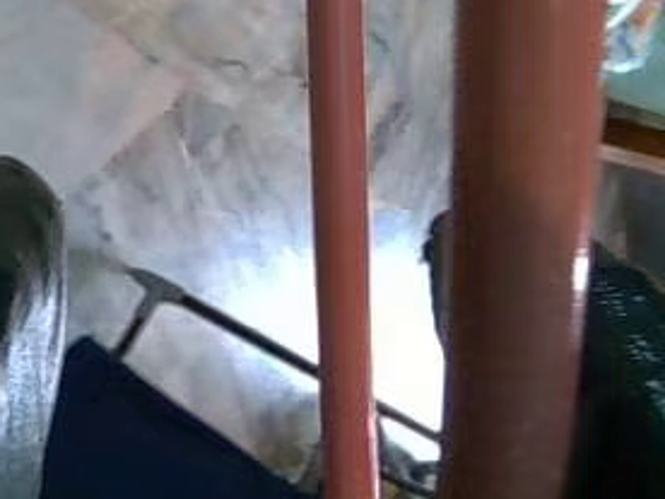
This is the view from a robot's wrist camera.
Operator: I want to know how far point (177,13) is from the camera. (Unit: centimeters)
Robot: 110.5 centimetres.
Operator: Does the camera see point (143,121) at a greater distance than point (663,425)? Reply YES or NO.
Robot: YES.
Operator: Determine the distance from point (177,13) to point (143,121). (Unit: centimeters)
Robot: 13.2 centimetres.
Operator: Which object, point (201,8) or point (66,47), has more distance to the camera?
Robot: Point (201,8).
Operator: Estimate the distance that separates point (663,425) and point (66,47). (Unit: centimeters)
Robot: 97.7 centimetres.
